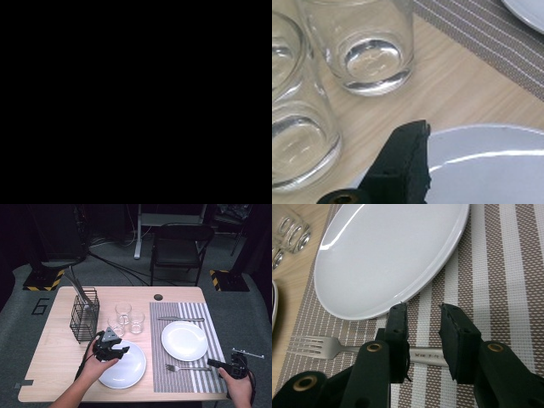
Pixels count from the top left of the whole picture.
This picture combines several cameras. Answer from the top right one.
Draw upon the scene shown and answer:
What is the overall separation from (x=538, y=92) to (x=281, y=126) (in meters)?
0.177

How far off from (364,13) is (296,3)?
39 millimetres

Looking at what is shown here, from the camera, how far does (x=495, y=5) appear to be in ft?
1.002

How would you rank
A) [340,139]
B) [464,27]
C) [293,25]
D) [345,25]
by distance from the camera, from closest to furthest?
[293,25] → [345,25] → [340,139] → [464,27]

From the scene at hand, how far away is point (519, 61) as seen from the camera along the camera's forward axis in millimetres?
258

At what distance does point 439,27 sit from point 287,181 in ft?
0.581

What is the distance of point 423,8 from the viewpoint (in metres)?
0.311

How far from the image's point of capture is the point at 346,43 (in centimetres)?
20.8

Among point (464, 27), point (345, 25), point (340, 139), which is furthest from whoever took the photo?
point (464, 27)

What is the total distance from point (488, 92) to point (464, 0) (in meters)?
0.114

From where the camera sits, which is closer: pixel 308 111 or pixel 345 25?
pixel 308 111

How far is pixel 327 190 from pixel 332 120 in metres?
0.045

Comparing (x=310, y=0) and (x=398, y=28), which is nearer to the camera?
(x=310, y=0)

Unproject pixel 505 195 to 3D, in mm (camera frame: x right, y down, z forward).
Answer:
(58, 56, 183)

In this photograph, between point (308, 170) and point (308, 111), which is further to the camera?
point (308, 170)

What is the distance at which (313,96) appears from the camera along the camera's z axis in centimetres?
17.6

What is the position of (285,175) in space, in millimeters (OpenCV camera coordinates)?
(-68, 42, 193)

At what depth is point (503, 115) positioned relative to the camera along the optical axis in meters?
0.228

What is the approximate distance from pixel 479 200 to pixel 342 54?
0.412 ft

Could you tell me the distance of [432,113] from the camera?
236 mm

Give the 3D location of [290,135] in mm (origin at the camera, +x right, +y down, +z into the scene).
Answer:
(-57, 17, 171)

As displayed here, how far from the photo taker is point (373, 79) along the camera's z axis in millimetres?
236

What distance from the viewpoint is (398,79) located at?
0.247 metres
